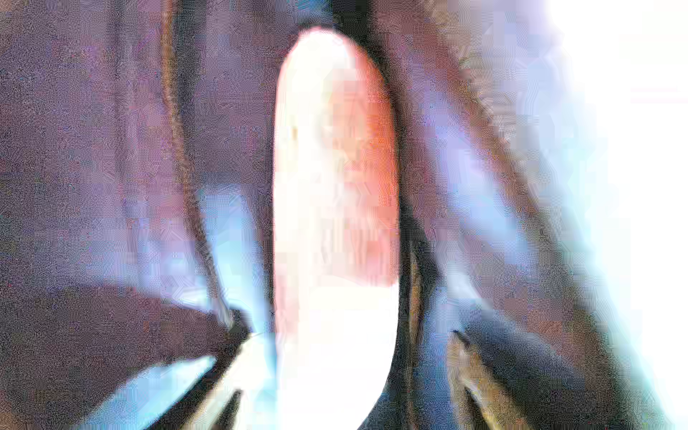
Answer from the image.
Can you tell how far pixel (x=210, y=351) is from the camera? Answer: about 9.7 centimetres
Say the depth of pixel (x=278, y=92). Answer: about 8.8 centimetres
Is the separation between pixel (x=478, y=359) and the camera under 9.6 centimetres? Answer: yes
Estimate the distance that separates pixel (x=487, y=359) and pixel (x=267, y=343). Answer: about 8.1 centimetres
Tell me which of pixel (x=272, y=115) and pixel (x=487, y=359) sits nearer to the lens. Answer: pixel (x=487, y=359)
